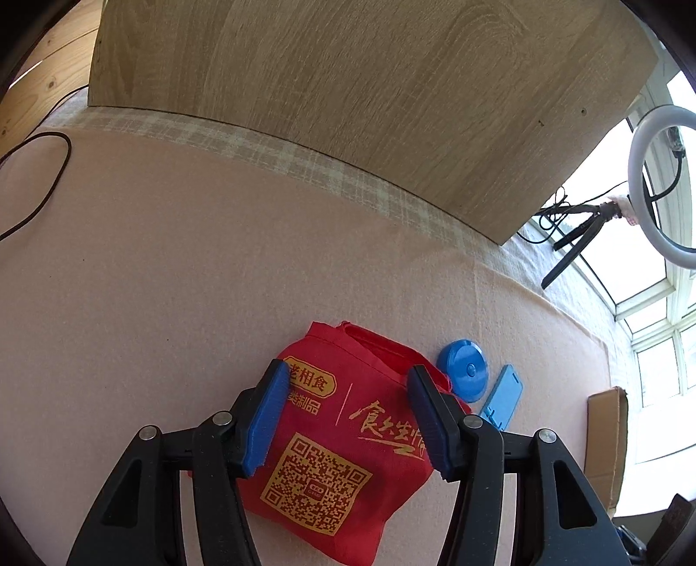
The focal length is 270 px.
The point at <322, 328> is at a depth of 135 millimetres.
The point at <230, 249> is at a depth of 154 millimetres.
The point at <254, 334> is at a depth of 142 millimetres.
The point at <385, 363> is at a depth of 135 millimetres.
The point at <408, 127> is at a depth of 198 millimetres.
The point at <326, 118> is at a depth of 193 millimetres.
